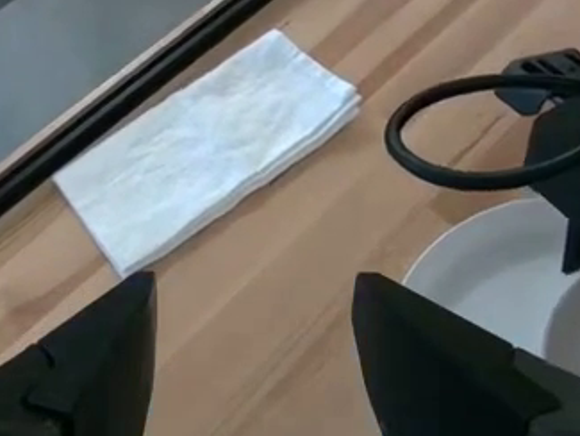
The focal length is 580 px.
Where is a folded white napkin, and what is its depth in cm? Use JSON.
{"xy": [211, 143], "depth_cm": 47.1}
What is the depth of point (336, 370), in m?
0.39
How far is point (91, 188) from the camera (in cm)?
46.4
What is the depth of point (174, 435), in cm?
37.8
